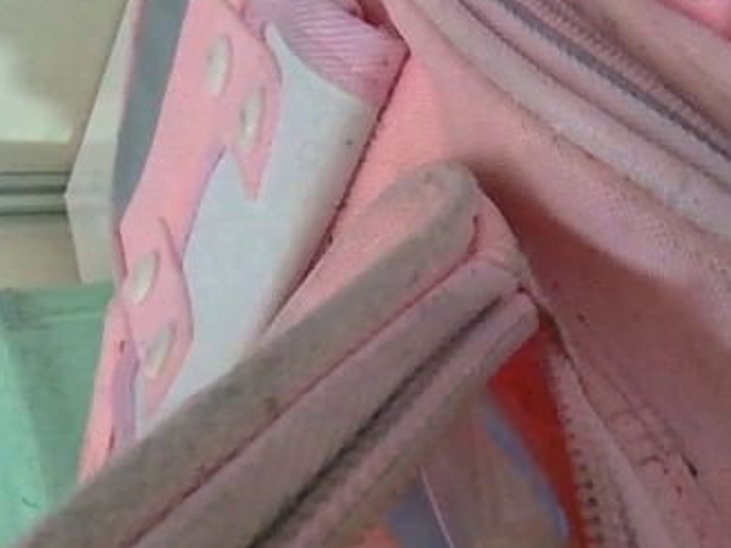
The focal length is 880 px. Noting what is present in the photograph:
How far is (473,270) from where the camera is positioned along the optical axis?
95mm

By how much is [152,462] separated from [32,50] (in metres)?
0.611

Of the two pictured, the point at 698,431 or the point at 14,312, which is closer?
the point at 698,431

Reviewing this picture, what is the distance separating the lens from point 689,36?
11.2 cm

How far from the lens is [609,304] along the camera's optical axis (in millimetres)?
107

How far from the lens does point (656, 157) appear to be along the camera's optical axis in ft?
0.327

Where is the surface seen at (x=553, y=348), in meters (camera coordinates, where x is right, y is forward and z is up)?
(0.023, 0.106, -0.009)

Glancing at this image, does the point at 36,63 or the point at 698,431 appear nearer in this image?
the point at 698,431

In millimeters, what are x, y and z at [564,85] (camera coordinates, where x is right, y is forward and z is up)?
(25, 112, 23)

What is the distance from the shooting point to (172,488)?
0.219 feet

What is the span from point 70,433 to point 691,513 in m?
0.447

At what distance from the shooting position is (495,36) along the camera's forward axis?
122mm

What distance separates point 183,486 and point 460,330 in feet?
0.119

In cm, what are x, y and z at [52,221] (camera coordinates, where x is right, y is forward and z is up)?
(-27.2, 78.7, 4.4)

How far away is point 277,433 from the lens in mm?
73

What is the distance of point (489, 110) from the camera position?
122mm

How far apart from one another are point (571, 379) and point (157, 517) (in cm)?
5.6

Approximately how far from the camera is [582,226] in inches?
4.29

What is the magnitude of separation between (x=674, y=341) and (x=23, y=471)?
0.453 metres
